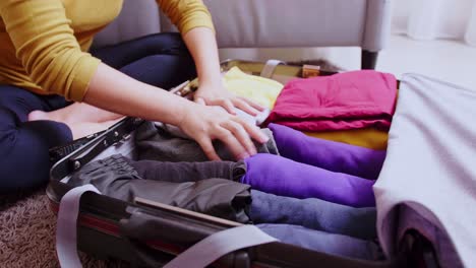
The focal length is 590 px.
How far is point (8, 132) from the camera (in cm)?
120.5
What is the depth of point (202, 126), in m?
1.087
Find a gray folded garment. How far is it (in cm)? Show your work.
Location: (167, 193)
Edge pixels: (75, 173), (248, 205)
Apparent span = sqrt((248 - 75)**2 + (205 - 173)**2) = 176 px
True span ~ 29.2 cm
Depth = focal length * true span / apparent span = 590 * 29.2 / 176 = 97.9 cm
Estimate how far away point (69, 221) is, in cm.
99.0
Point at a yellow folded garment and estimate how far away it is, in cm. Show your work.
Location: (356, 137)
Edge pixels: (304, 133), (388, 139)
Apparent span = sqrt((388 - 304)**2 + (139 - 133)**2) = 84 px
True span ~ 15.6 cm
Depth = focal length * true span / apparent span = 590 * 15.6 / 84 = 109.6 cm
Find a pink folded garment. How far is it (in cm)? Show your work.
Location: (337, 102)
Edge pixels: (273, 109), (396, 95)
Apparent span = sqrt((396 - 273)**2 + (109 - 95)**2) = 124 px
True span ~ 24.5 cm
Depth = focal length * true span / apparent span = 590 * 24.5 / 124 = 116.6 cm
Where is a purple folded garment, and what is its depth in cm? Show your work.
Location: (306, 181)
Edge pixels: (246, 169), (374, 197)
Apparent span = sqrt((374 - 246)**2 + (197 - 169)**2) = 131 px
True span ~ 22.1 cm
Depth = focal length * true span / apparent span = 590 * 22.1 / 131 = 99.5 cm
